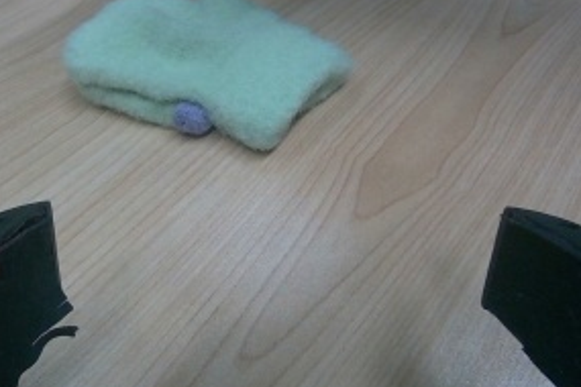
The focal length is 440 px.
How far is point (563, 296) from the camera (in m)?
0.07
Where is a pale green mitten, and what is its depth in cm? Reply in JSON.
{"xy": [198, 64], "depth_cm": 17.9}
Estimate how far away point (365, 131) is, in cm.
16.9
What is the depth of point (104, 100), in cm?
19.0
